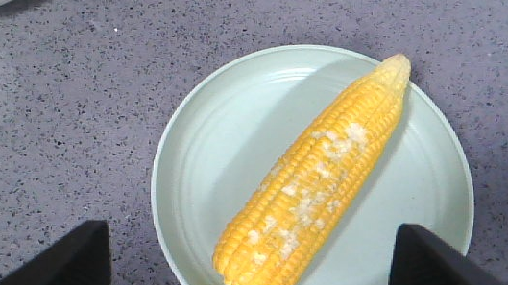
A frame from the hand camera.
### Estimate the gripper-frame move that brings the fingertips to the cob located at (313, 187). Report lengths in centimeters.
Right 3.2 centimeters / down 4.6 centimeters / forward 12.9 centimeters.

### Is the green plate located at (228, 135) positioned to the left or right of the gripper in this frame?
Left.

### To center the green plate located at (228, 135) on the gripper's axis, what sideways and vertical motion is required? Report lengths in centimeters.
Left 1.7 centimeters / down 4.1 centimeters.

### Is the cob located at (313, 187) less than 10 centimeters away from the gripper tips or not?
No.

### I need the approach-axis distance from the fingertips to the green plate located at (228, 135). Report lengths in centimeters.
19.5 centimeters.

